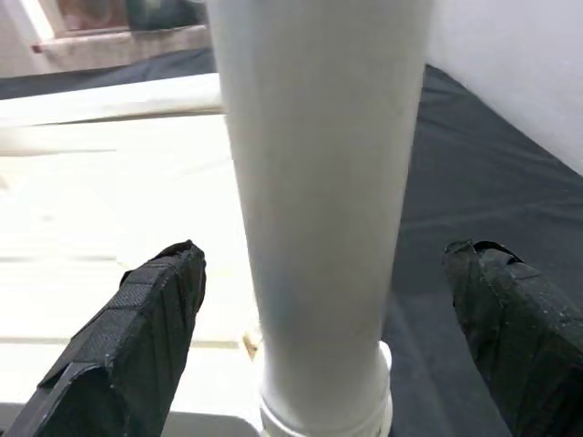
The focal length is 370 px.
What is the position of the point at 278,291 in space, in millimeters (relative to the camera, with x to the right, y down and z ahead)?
(-3, 17, 84)

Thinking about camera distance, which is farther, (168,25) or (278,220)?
(168,25)

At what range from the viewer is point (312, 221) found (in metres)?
0.07

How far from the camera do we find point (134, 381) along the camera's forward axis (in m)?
0.07

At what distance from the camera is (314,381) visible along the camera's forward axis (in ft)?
0.35

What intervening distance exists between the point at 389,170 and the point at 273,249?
0.098 feet

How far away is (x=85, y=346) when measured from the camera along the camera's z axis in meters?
0.06

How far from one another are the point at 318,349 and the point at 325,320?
12mm

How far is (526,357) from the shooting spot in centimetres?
7.0

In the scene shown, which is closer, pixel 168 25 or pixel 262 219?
pixel 262 219

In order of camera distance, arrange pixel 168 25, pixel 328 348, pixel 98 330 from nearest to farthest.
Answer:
pixel 98 330 < pixel 328 348 < pixel 168 25

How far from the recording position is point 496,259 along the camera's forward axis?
8.3 cm

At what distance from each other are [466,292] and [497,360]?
16mm

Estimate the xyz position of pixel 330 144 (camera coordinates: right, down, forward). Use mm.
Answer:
(7, -12, 63)

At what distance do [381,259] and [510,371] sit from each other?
0.03 meters

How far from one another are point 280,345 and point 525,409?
0.180ft

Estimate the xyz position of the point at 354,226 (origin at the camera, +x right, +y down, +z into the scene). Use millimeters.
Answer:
(13, 2, 74)

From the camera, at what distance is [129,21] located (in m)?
0.93

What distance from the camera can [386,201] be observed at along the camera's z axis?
74 millimetres

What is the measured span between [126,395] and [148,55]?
3.484 ft

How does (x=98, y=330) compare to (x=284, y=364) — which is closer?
(x=98, y=330)

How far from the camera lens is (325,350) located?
9.6cm

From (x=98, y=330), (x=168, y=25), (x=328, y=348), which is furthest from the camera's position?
(x=168, y=25)
